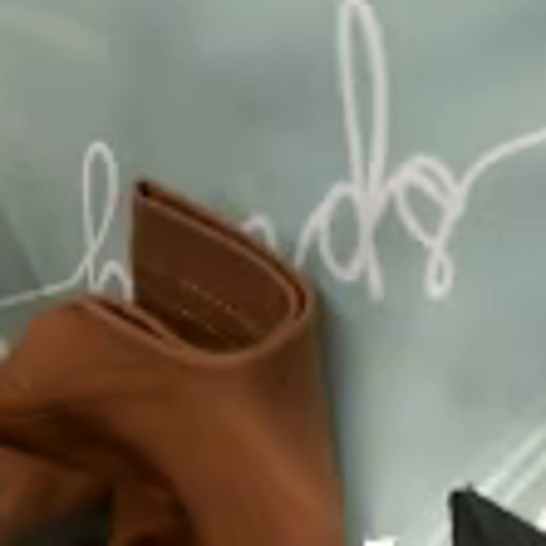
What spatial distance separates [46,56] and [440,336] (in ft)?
0.293

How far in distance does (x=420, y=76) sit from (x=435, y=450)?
61mm

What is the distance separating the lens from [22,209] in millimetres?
229

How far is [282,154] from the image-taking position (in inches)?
6.98

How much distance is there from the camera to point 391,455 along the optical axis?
0.614 feet

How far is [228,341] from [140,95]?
0.045 metres

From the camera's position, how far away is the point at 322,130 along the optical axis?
0.170 metres

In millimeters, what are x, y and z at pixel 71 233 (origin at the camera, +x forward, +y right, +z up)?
(222, -40, 8)

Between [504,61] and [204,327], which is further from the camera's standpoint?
[204,327]

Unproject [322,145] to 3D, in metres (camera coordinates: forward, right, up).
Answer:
(0.171, 0.007, 0.019)

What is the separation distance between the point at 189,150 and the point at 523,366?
2.64 inches

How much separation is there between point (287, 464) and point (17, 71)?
0.292 feet

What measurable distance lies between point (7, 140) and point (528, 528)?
12.4 centimetres

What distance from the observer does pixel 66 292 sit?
23.1cm

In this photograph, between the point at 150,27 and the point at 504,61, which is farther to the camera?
the point at 150,27

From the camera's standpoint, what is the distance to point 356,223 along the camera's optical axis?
17.3 centimetres

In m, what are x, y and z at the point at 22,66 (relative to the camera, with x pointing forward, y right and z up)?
(0.211, -0.047, 0.038)

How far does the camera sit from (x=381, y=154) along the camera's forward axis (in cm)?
16.5

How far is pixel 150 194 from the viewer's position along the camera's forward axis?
20.1cm

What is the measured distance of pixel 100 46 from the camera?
19.5 centimetres
